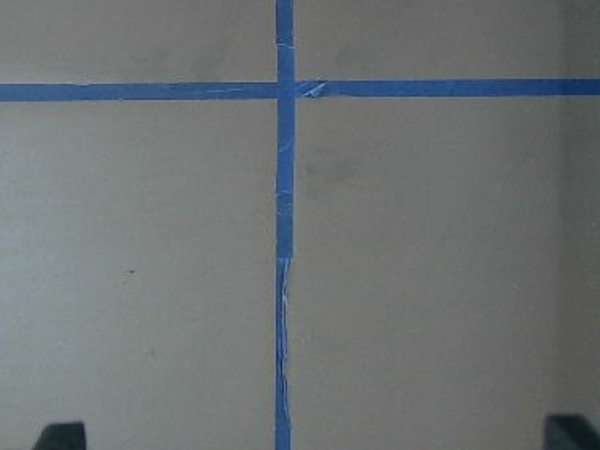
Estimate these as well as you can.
The range from the camera to the spot at pixel 173,73 is 43.5cm.
The distance between the lens and the spot at pixel 25,313 is 46.1cm.
In this image, the depth of the spot at pixel 249,229 is roughly 45.9cm.
The spot at pixel 131,236 lies at roughly 45.5cm from the camera.
From the viewpoint of this photo, the spot at pixel 386,263 is 46.9cm away.
As far as I can tell, the spot at pixel 357,337 is 47.8cm from the camera.
